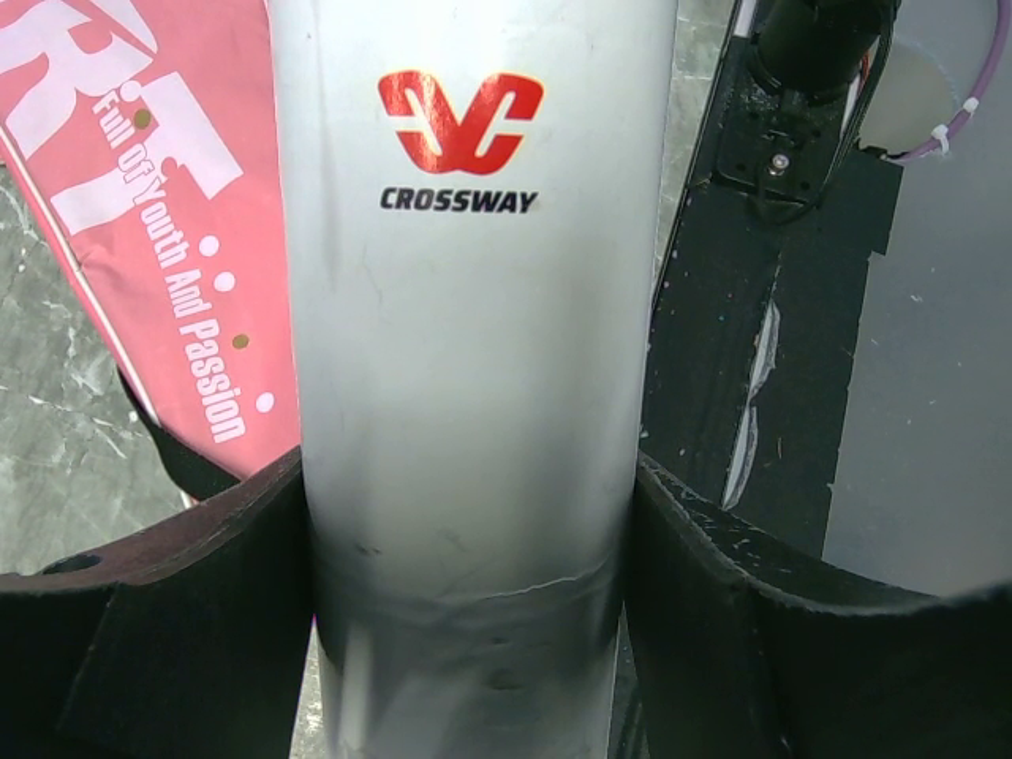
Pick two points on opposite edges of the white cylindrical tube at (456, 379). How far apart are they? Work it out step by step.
Real size ≈ 5.5 cm
Edge pixels: (299, 379), (641, 379)
Size in the image = 641 − 299 = 342 px
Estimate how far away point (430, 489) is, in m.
0.092
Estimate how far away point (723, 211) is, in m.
0.375
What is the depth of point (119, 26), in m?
0.366
